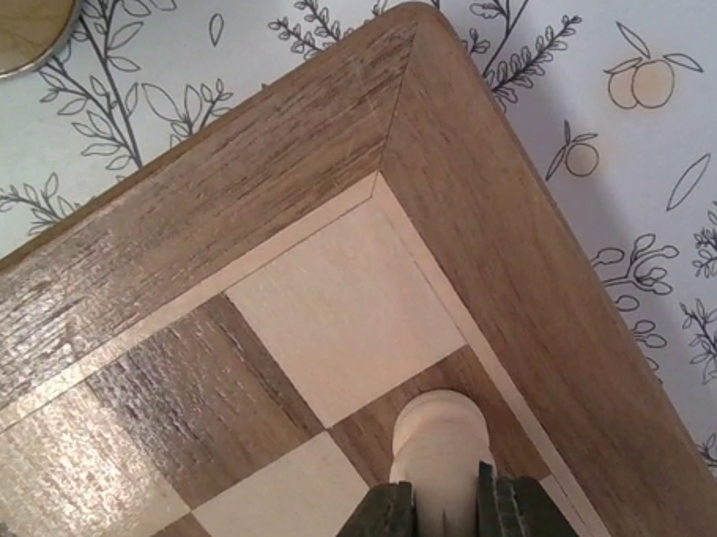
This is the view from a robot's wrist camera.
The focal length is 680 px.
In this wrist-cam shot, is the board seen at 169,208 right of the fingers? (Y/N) N
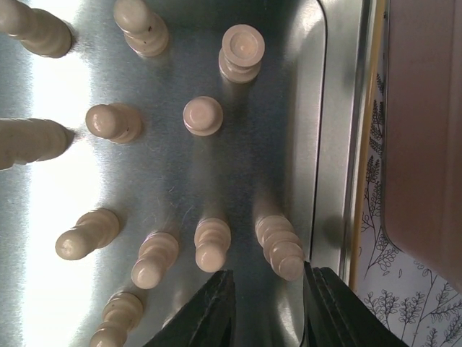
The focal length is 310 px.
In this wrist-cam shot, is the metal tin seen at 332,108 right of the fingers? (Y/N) Y
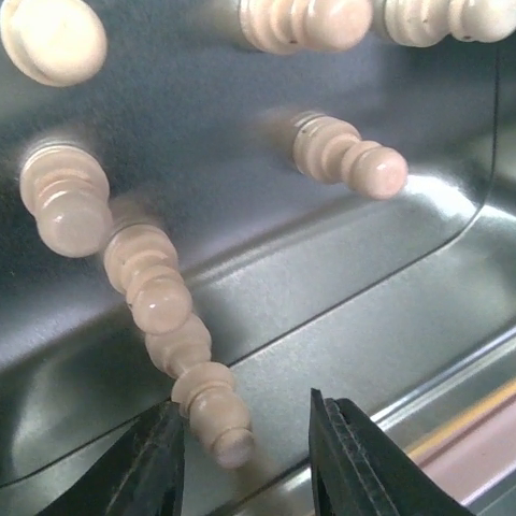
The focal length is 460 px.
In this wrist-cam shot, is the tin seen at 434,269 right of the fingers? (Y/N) Y
